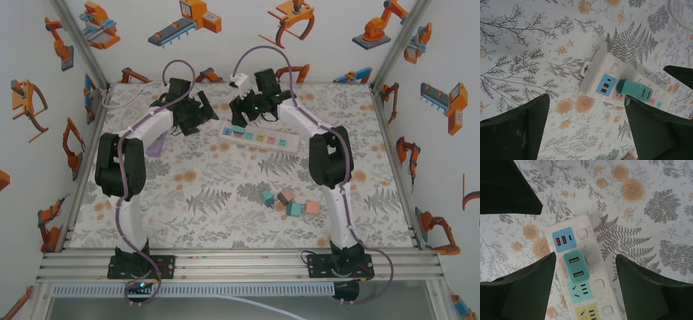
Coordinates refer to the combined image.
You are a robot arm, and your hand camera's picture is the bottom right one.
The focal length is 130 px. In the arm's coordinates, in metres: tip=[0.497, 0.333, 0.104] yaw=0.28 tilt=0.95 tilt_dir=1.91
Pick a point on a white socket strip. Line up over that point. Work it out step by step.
White socket strip: at (583, 244)
Going straight down, the gripper lands at: (589, 254)
Gap right in the picture: about -0.008 m
Gap up in the picture: about 0.015 m
Picture right, in the arm's axes = (cos(yaw), sin(yaw)) = (cos(0.28), sin(0.28)) = (0.961, 0.276)
Picture up, in the arm's axes = (-sin(yaw), cos(yaw)) = (-0.276, 0.961)
Move = gap right * picture right + gap up * picture up = -0.008 * (0.961, 0.276) + 0.015 * (-0.276, 0.961) = (-0.012, 0.012) m
Goal = tip + move = (0.497, 0.333) + (-0.012, 0.012) = (0.485, 0.345) m
Length of the move = sqrt((-0.012)^2 + 0.012^2) = 0.017 m
Lined up already (within 0.02 m)? 0.017 < 0.02, so yes
